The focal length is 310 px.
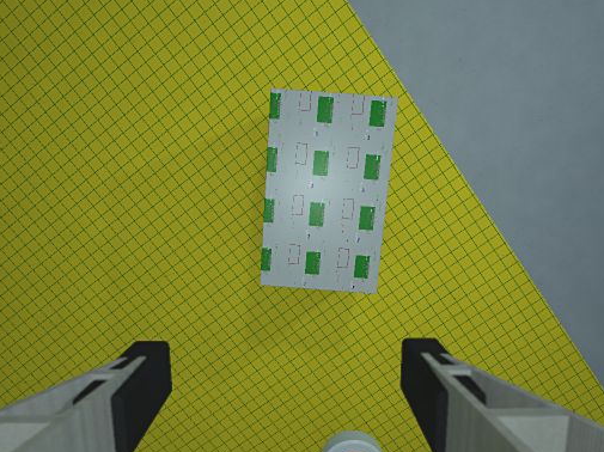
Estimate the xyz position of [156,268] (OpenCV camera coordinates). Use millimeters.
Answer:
(-195, 57, 419)

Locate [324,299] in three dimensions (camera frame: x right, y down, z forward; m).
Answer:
(0.031, 0.099, 0.420)

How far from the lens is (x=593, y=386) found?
430mm

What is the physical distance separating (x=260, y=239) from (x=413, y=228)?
200 mm

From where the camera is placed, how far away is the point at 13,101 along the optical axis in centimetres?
39.2

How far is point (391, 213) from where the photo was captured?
0.402 m

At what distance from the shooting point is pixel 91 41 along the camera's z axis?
1.247 ft

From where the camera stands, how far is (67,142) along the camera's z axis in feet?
1.306

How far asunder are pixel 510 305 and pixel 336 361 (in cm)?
24.6

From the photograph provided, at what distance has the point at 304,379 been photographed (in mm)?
437

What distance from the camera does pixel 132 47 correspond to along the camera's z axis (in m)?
0.380

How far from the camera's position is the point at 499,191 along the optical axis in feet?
3.369

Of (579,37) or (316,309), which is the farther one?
(579,37)

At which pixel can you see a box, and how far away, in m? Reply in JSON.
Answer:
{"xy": [325, 189], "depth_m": 0.313}

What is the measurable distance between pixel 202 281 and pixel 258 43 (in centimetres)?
30.9

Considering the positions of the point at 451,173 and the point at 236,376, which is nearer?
the point at 451,173

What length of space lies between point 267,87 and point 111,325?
0.381 m

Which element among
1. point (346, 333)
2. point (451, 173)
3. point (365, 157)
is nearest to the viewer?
point (365, 157)
